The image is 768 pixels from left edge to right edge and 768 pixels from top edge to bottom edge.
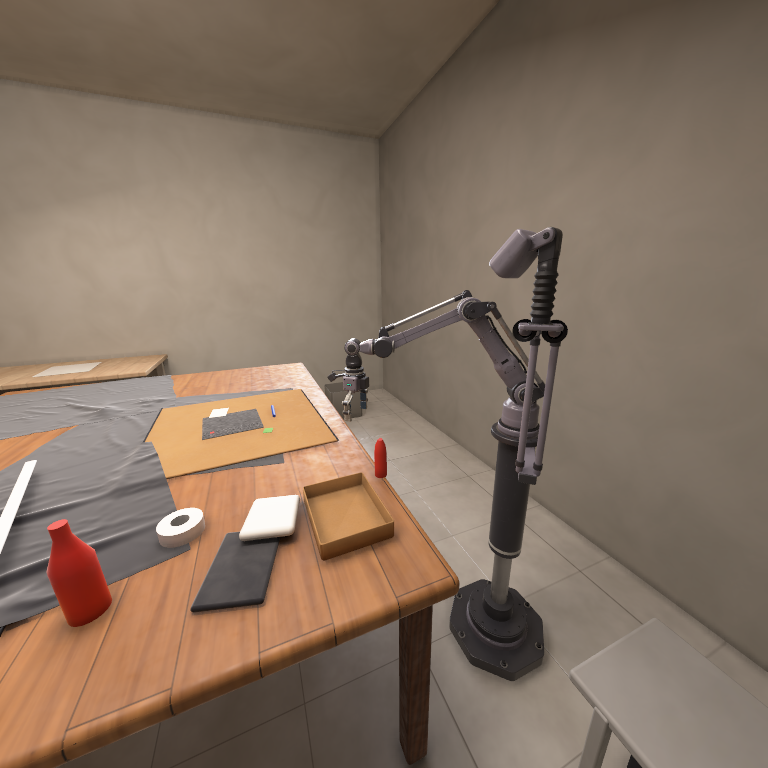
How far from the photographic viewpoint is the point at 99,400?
6.453 feet

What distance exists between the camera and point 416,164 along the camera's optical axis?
2.914 meters

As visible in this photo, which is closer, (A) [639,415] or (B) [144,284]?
(A) [639,415]

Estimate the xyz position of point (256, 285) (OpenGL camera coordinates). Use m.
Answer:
(-1.406, 1.086, -3.505)

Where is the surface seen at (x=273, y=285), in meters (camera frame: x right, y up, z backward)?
(-1.241, 1.106, -3.569)

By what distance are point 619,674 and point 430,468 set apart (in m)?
1.780

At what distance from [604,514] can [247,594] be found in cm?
175.8

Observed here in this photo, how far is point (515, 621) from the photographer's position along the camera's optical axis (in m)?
1.239

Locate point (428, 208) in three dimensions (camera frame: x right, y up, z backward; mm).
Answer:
(395, 1559, -2823)

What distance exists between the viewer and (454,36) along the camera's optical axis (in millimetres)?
2120

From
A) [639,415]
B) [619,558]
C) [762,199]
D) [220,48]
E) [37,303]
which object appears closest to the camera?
[762,199]

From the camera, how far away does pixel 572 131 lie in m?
1.562

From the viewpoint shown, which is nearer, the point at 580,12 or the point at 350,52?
the point at 580,12

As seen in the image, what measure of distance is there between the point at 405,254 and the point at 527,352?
1895 mm

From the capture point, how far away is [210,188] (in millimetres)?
3125

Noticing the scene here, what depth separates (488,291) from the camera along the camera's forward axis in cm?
225.1

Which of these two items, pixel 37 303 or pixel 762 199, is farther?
pixel 37 303

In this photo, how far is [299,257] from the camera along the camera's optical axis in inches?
141.50

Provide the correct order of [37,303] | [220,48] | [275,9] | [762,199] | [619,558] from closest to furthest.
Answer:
[762,199] < [619,558] < [275,9] < [220,48] < [37,303]

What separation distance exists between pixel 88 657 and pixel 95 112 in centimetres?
399.1

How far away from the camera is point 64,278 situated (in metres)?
2.898

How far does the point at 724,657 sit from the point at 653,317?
1.335 meters

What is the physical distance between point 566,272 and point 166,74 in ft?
10.752
